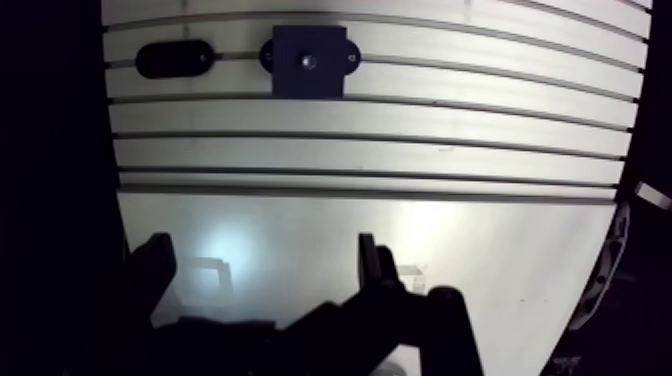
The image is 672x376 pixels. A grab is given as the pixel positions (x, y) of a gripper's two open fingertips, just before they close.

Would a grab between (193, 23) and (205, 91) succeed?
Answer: Yes

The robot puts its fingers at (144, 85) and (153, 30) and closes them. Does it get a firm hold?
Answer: Yes

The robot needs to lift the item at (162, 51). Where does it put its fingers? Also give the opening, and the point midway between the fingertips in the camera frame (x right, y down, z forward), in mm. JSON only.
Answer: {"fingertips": [[163, 91], [164, 26]], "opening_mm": 84, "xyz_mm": [-210, -174, 424]}

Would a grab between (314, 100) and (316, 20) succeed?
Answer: Yes

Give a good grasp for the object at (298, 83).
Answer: [[268, 60], [352, 60]]

